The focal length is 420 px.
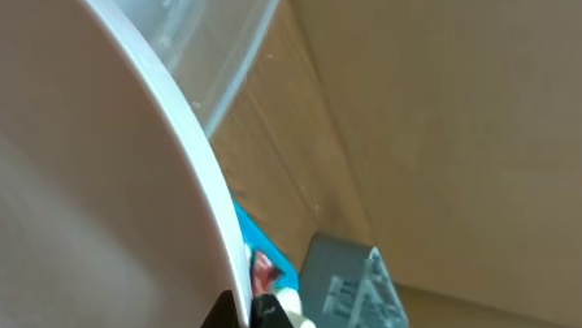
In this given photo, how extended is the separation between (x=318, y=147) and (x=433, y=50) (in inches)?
9.14

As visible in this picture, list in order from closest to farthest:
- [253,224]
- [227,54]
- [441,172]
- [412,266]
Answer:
[227,54] → [253,224] → [441,172] → [412,266]

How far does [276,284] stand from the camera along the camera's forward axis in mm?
565

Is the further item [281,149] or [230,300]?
[281,149]

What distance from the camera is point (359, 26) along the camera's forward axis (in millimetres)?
577

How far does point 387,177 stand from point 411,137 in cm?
14.4

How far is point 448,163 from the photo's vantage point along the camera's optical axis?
755 mm

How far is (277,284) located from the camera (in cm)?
57.6

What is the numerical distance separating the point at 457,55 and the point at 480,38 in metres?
0.037

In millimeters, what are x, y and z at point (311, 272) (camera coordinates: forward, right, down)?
(706, 31, 179)

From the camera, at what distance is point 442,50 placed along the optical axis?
56.5 centimetres

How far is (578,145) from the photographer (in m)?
0.622

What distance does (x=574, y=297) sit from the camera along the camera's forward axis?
38.73 inches

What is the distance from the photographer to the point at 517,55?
53.5cm

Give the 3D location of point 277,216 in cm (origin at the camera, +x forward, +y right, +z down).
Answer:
(61.1, -2.1, 7.6)

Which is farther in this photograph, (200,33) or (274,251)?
(274,251)

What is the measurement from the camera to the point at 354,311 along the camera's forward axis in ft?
2.151

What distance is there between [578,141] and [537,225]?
0.821 ft

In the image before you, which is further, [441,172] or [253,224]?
[441,172]

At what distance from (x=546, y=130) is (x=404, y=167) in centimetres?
24.1

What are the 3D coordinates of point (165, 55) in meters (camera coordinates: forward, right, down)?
(0.375, -0.115, -0.099)

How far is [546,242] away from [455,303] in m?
0.458

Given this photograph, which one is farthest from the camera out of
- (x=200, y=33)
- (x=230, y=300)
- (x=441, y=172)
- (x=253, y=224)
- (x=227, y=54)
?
(x=441, y=172)
